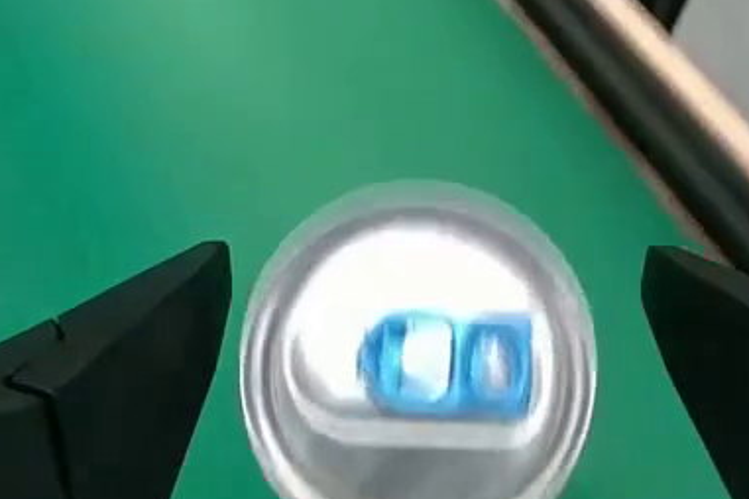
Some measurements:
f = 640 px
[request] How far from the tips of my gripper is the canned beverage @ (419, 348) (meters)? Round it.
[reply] 0.02
